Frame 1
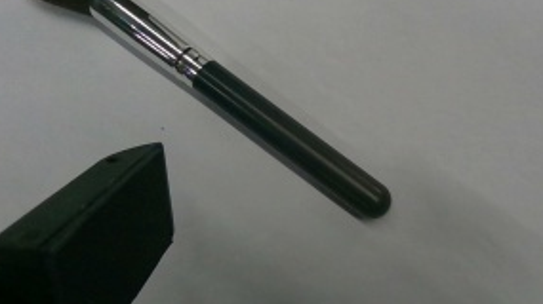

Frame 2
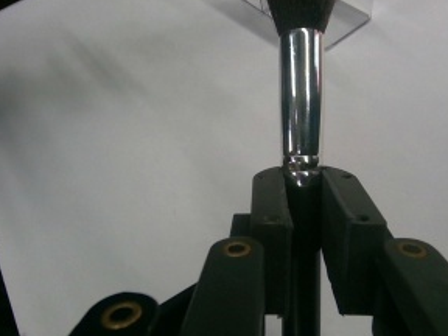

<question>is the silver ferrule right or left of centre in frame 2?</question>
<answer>right</answer>
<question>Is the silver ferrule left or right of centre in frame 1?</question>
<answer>left</answer>
